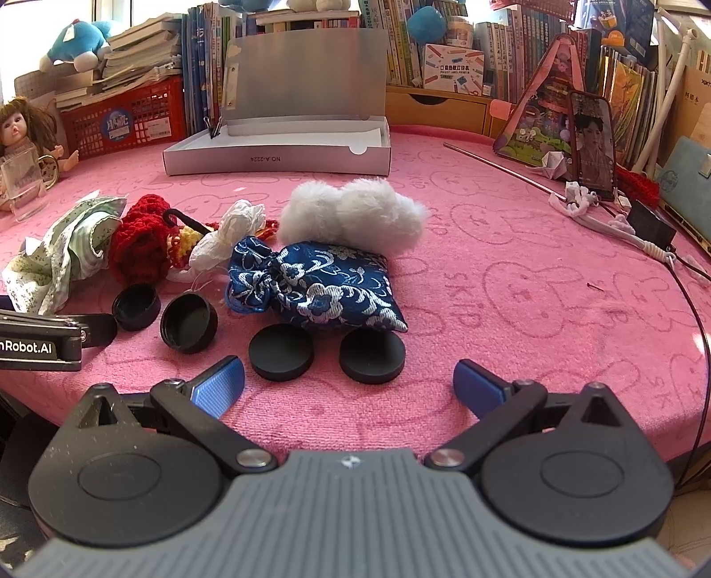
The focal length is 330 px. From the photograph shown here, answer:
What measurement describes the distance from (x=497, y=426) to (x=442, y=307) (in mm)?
132

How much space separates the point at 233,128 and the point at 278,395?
549 mm

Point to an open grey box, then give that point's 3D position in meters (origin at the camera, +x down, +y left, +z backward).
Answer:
[275, 150], at (-0.154, 0.090, -0.358)

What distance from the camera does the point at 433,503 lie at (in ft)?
0.14

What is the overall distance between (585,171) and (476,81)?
0.957ft

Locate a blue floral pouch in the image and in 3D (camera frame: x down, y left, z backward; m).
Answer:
(315, 285), at (0.001, 0.018, -0.159)

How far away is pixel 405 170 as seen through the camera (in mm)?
396

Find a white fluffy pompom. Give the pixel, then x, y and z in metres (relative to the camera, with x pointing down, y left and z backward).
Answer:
(355,214), at (-0.038, -0.002, -0.180)

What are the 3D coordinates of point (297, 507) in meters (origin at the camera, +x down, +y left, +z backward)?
(0.036, 0.009, -0.043)

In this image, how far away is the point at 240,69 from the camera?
1.691 feet

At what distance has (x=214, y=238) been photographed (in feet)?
0.62

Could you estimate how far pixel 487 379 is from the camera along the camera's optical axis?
10.7cm

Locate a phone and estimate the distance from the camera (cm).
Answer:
(593, 142), 35.1 cm

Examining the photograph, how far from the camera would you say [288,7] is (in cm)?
52.5

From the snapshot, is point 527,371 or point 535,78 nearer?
point 527,371

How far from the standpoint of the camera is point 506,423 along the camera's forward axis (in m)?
0.07

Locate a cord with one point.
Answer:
(604, 226)

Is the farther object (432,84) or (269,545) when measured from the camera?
(432,84)

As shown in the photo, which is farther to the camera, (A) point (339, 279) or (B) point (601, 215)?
(B) point (601, 215)

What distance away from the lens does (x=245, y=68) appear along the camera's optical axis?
0.52 meters

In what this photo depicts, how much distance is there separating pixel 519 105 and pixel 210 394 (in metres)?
0.56

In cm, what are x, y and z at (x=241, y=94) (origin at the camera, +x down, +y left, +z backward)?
(-36.1, 21.2, -53.2)
